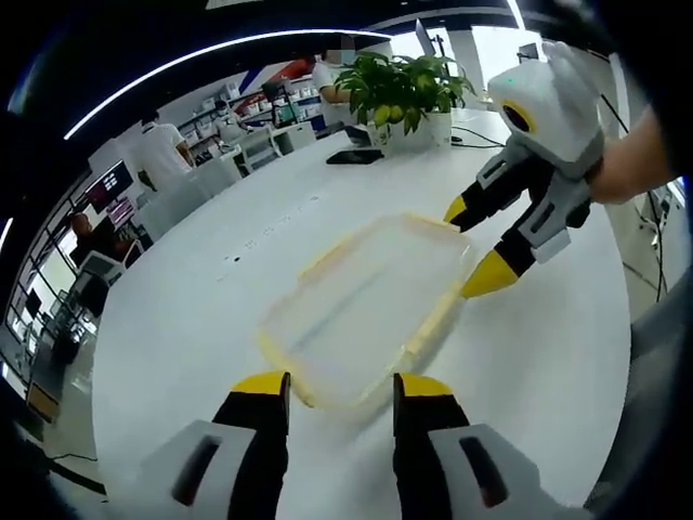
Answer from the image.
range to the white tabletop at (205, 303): 308 millimeters.
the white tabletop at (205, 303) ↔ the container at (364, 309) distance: 248 millimeters.
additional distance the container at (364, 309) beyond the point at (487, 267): 92 millimeters.
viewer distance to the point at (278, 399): 79 millimeters.
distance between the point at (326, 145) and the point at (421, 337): 903 millimeters.
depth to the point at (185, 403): 187 millimeters.
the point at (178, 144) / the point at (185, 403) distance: 2366 millimeters.
